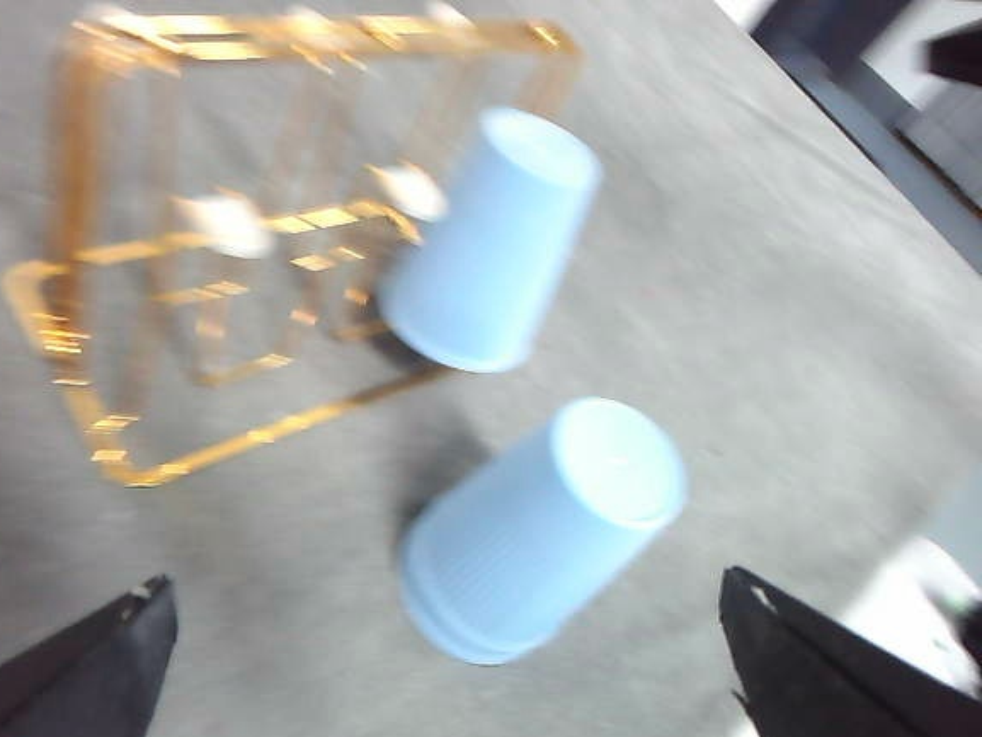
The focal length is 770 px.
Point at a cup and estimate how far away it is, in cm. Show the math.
Position in the image: (508, 554)
Edges: (481, 468), (598, 590)
Size in the image = sqrt((598 - 481)^2 + (590 - 468)^2) = 169 px
Real size: about 6.8 cm
Distance from the camera = focal length * real size / size in the image = 770 * 6.8 / 169 = 31.0 cm
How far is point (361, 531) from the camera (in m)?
0.379
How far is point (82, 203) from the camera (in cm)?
27.9
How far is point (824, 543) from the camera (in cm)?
50.6
